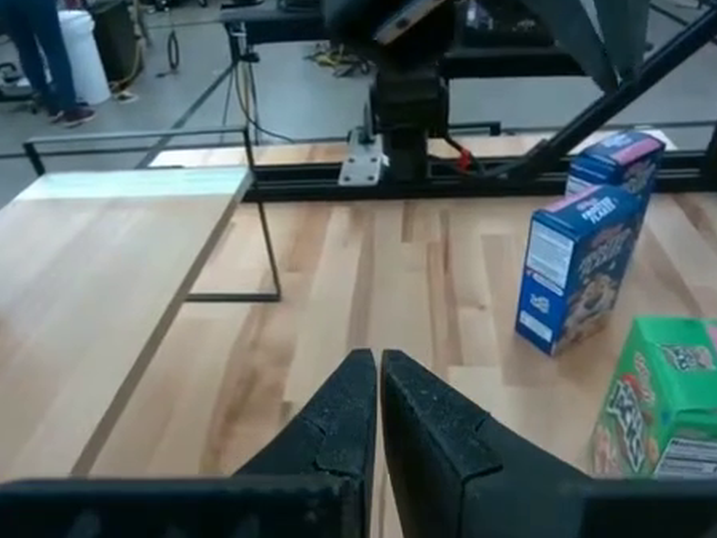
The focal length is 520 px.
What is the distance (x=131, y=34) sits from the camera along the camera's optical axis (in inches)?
166.16

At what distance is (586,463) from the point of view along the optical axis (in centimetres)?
35.3

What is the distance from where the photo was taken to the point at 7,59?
3.873 meters

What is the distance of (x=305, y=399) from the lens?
412mm

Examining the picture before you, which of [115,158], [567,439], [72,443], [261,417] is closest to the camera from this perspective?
[72,443]

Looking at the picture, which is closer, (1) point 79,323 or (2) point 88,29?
(1) point 79,323

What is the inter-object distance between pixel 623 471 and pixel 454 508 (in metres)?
0.287

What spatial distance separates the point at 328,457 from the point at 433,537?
0.068ft

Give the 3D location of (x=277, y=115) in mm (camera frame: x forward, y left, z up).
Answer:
(3231, 514, 958)

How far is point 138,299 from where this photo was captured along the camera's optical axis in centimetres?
29.5

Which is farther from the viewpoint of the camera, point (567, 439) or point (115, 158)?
point (115, 158)

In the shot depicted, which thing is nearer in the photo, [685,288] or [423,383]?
[423,383]

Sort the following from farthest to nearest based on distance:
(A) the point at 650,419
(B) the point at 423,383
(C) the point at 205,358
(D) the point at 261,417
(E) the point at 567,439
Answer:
(C) the point at 205,358, (D) the point at 261,417, (E) the point at 567,439, (A) the point at 650,419, (B) the point at 423,383

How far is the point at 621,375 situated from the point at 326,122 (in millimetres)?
2957

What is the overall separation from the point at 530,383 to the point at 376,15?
0.299 meters

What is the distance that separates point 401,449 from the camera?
0.275ft

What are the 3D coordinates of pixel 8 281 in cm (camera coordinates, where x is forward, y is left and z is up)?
(31.8, 22.5, -0.8)

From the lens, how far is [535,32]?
0.927 m

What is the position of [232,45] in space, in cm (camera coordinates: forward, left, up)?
(108.0, 26.6, 47.0)

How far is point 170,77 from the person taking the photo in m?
4.122

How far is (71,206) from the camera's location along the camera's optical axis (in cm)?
39.6

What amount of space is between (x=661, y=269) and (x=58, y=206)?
1.791 ft

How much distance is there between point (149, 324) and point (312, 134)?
2.795 m
